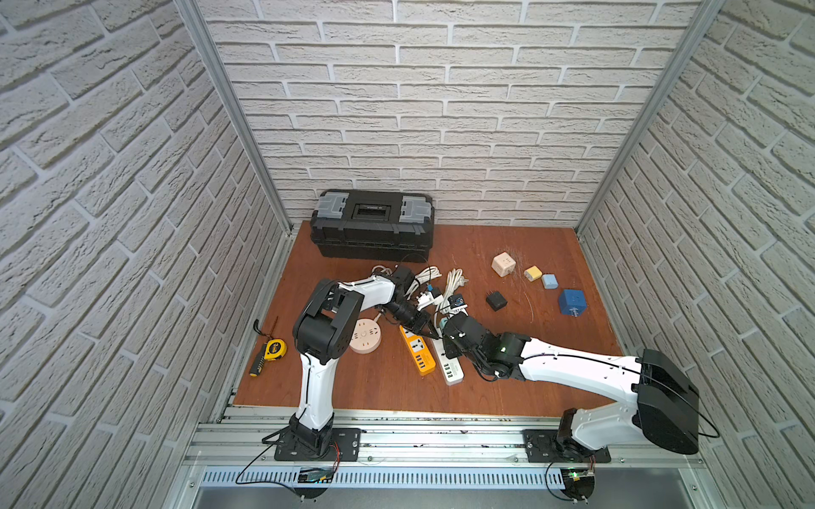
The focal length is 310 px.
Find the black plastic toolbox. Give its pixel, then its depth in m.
(369, 226), 1.000 m
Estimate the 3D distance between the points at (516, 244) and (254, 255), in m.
0.946
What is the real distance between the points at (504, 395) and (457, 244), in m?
0.553
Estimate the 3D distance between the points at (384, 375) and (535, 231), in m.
0.802
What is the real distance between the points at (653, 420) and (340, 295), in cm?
52.9
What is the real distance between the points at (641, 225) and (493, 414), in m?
0.713
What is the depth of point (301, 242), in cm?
118.8
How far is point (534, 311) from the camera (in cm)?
99.7
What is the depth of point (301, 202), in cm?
118.2
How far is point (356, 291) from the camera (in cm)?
60.4
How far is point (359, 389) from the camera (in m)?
0.846
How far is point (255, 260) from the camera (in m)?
1.045
